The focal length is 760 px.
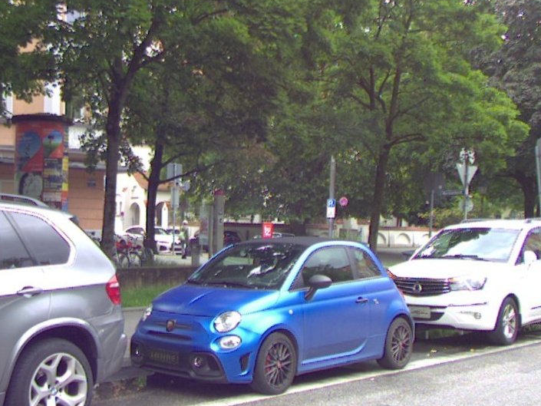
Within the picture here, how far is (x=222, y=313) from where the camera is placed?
725 cm

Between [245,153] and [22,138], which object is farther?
[245,153]

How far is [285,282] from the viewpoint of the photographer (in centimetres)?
766

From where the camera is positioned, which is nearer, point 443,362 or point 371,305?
point 371,305

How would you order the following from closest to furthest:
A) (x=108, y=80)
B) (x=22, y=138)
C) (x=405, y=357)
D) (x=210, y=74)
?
(x=405, y=357) → (x=108, y=80) → (x=210, y=74) → (x=22, y=138)

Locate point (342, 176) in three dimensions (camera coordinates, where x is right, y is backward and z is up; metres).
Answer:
(4.01, -46.51, 1.48)

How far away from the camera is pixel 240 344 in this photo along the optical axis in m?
7.08

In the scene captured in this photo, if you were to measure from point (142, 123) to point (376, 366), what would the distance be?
9267mm

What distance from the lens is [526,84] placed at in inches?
1275

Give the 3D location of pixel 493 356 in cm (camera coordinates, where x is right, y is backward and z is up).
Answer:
(270, -1020, -185)

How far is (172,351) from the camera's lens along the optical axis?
7.20 m

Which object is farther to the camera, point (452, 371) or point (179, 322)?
point (452, 371)

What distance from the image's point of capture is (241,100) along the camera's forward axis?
16.0 meters

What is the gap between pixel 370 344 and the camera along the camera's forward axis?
342 inches

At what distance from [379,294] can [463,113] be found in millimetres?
12358

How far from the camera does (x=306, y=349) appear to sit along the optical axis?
7.76 metres

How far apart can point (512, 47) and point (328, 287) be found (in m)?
28.2

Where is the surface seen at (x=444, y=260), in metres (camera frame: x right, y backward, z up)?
(2.50, -11.99, -0.83)

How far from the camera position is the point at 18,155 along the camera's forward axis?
18319 millimetres

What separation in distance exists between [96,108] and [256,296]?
415 inches

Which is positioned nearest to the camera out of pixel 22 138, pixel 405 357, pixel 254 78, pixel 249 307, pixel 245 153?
pixel 249 307

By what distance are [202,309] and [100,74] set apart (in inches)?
346

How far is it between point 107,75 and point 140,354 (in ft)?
32.4
